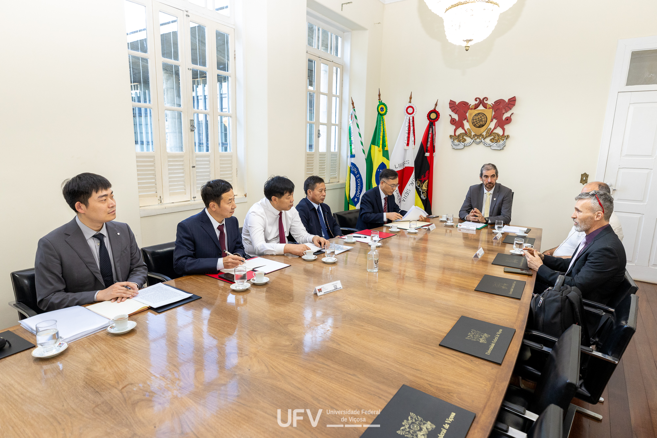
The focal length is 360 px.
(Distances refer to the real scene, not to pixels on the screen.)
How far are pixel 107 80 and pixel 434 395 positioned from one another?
120 inches

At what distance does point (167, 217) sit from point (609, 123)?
5260 mm

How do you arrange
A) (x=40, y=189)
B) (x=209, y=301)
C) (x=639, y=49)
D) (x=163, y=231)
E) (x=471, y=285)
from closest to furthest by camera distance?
(x=209, y=301) → (x=471, y=285) → (x=40, y=189) → (x=163, y=231) → (x=639, y=49)

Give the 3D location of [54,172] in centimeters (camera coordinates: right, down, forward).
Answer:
(-194, -33, 254)

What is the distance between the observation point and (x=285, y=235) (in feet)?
9.95

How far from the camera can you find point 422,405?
104 centimetres

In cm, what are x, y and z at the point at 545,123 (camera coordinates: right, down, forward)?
(290, -127, 479)

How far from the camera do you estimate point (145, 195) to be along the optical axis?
344cm

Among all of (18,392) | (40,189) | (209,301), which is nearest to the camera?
(18,392)

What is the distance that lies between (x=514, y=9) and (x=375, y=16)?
1962 millimetres

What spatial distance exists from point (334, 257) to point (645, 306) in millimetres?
3560

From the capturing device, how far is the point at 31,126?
2.40 m

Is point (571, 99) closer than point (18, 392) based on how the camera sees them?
No

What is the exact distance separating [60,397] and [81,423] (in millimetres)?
159

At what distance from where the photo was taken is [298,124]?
454 centimetres

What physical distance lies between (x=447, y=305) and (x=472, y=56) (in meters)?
4.61

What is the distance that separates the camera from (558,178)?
15.8 ft

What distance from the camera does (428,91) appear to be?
5535 millimetres

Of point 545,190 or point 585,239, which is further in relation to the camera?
point 545,190

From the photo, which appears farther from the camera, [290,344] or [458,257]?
[458,257]

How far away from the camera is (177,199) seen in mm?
3705

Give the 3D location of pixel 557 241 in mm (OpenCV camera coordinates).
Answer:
(3127, 300, 4887)

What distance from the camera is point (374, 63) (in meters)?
5.76
